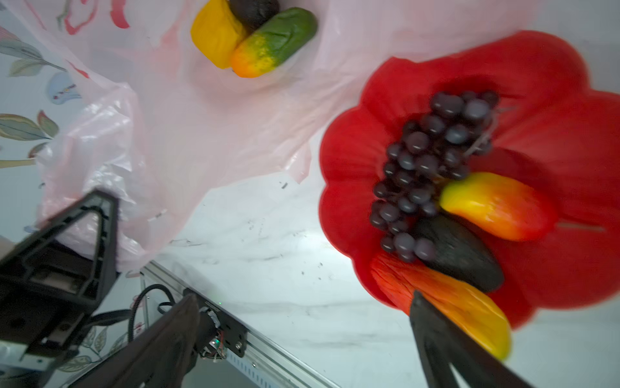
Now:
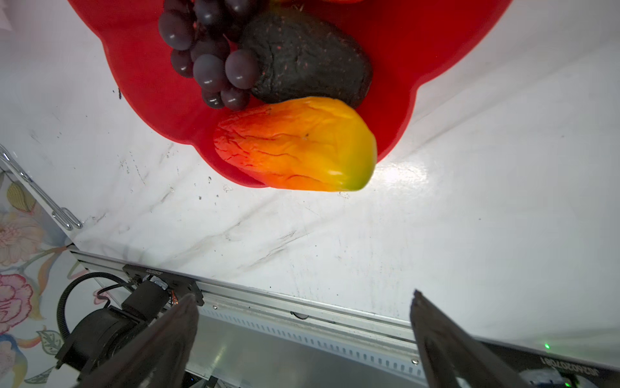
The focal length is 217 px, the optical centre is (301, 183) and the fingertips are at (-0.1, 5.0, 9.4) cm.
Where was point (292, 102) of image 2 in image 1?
[453, 281]
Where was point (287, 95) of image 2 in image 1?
[445, 270]
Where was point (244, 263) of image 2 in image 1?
[310, 339]
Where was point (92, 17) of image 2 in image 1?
[327, 172]
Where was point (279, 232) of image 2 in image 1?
[360, 329]
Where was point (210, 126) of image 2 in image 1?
[367, 252]
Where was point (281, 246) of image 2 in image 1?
[355, 341]
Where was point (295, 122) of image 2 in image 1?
[459, 299]
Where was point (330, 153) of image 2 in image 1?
[488, 335]
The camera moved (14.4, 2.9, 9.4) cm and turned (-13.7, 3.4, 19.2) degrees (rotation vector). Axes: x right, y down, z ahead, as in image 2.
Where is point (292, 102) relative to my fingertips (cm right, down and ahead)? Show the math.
Match in image 1: (453, 281)
Lens distortion: small
Without the rotation = (453, 281) rotated by (13.7, -3.4, -19.2) degrees = (442, 175)
Disparity in x = 442 − 292 = 150 px
Pixels from centre = 442 − 301 = 141 px
Depth = (focal length × move right − pixels from centre × move ahead) ÷ disparity = (217 × 14.4 − 141 × 9.4) ÷ 150 = (3124.8 − 1325.4) ÷ 150 = 1799.4 ÷ 150 = 12.0 cm
Right of the camera ≈ -0.5 cm
Down from the camera ≈ -4.2 cm
Offset = (right, down, depth) − fingertips = (-0.5, -4.2, 12.0) − (-0.1, 5.0, 9.4) = (-0.4, -9.2, 2.6) cm
Would the fingertips close on that exact spot? no
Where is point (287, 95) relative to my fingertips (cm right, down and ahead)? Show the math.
Match in image 1: (445, 270)
Lens distortion: small
Without the rotation = (445, 270) rotated by (13.7, -3.4, -19.2) degrees = (433, 168)
Disparity in x = 433 − 287 = 146 px
Pixels from centre = 433 − 301 = 132 px
Depth = (focal length × move right − pixels from centre × move ahead) ÷ disparity = (217 × 14.4 − 132 × 9.4) ÷ 146 = (3124.8 − 1240.8) ÷ 146 = 1884 ÷ 146 = 12.9 cm
Right of the camera ≈ -0.8 cm
Down from the camera ≈ -4.9 cm
Offset = (right, down, depth) − fingertips = (-0.8, -4.9, 12.9) − (-0.1, 5.0, 9.4) = (-0.7, -9.9, 3.5) cm
Would the fingertips close on that exact spot? no
